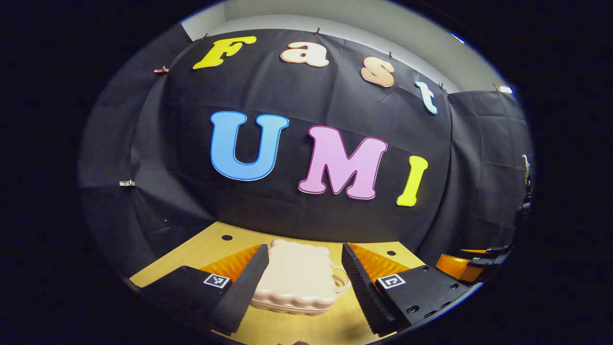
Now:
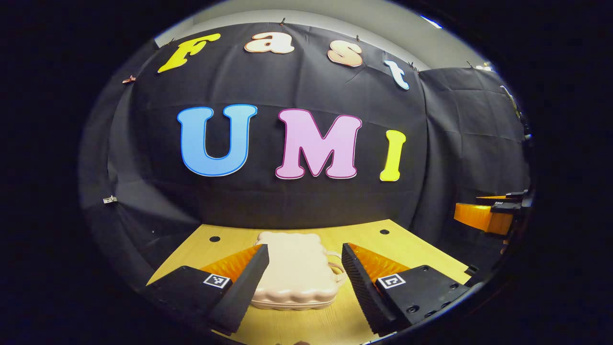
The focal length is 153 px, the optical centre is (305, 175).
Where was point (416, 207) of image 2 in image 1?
[427, 233]
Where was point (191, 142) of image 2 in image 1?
[222, 144]
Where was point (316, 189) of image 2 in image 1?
[334, 205]
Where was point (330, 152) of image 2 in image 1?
[353, 172]
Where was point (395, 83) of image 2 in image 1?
[424, 106]
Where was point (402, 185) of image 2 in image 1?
[417, 211]
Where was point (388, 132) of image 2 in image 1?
[411, 158]
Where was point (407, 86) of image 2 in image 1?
[435, 110]
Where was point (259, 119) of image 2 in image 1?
[289, 132]
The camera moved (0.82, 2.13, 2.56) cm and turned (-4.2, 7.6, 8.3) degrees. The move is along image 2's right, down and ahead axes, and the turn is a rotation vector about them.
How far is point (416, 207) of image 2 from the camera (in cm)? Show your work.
Match in image 1: (427, 233)
Lens distortion: too large to triangulate
Estimated depth ≈ 82.1 cm
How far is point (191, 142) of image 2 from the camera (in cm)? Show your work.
Match in image 1: (222, 144)
Lens distortion: too large to triangulate
Estimated depth ≈ 49.1 cm
